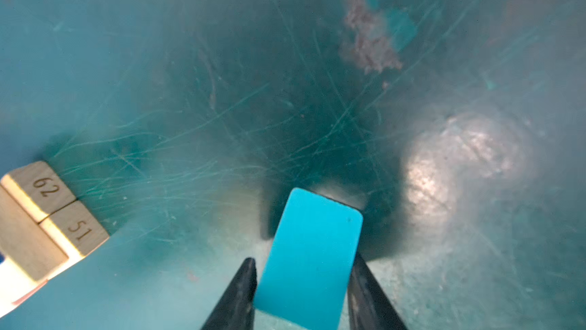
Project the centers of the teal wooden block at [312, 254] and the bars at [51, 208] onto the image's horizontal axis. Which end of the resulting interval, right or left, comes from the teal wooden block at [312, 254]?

Right.

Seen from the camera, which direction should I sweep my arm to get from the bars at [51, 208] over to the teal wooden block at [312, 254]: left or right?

Right.

